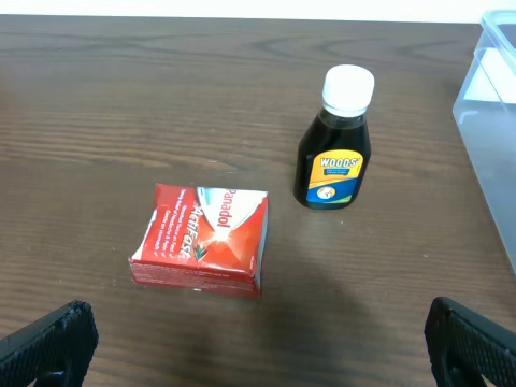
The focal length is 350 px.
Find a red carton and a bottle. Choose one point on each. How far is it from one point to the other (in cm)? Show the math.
Red carton: at (200, 252), depth ≈ 22.1 cm
Bottle: at (333, 154), depth ≈ 24.2 cm
Offset in the image plane ≈ 11.0 cm
Depth offset = 24.2 − 22.1 = 2.1 cm
Total distance = √(offset in the image plane² + depth offset²) = √(11.0² + 2.1²) = 11.2 cm
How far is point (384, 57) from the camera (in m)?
0.465
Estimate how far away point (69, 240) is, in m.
0.268
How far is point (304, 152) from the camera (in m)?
0.252
